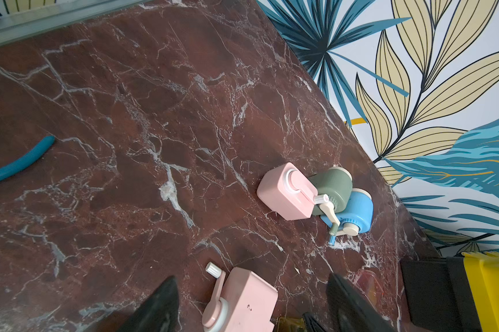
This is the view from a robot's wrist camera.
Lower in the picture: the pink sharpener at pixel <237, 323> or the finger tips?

the pink sharpener at pixel <237, 323>

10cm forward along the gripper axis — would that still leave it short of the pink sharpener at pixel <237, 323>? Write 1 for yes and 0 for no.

0

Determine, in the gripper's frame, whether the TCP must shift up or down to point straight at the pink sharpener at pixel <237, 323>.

down

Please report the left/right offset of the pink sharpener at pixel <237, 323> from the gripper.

left by 0.7in

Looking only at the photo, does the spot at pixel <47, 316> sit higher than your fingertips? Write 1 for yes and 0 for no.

0

